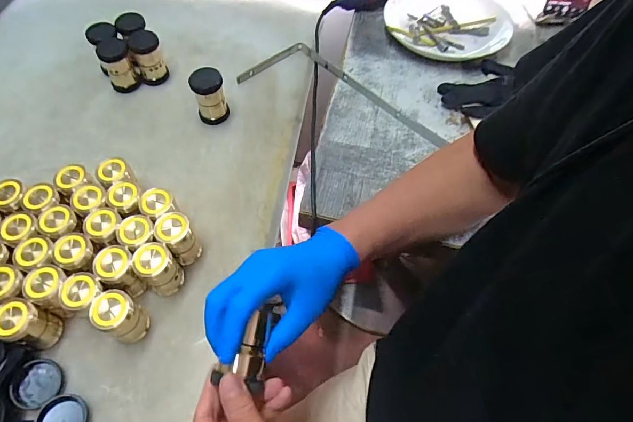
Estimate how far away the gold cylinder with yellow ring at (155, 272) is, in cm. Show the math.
Edges: (138, 248), (179, 289)
Actual span ≈ 6.3 cm
Span in the image = √((179 - 138)² + (289 - 248)²) = 58 px
Focal length ≈ 380 px
Depth = focal length · actual span / span in the image = 380 · 6.3 / 58 = 41.3 cm
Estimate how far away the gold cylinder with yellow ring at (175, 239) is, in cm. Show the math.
Edges: (160, 216), (199, 257)
Actual span ≈ 6.5 cm
Span in the image = √((199 - 160)² + (257 - 216)²) = 57 px
Depth = focal length · actual span / span in the image = 380 · 6.5 / 57 = 43.3 cm
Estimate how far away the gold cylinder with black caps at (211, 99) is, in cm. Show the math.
Edges: (200, 67), (219, 124)
Actual span ≈ 8.4 cm
Span in the image = √((219 - 200)² + (124 - 67)²) = 60 px
Depth = focal length · actual span / span in the image = 380 · 8.4 / 60 = 53.2 cm
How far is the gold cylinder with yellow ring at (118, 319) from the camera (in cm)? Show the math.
Edges: (93, 299), (146, 334)
Actual span ≈ 6.5 cm
Span in the image = √((146 - 93)² + (334 - 299)²) = 64 px
Depth = focal length · actual span / span in the image = 380 · 6.5 / 64 = 38.6 cm
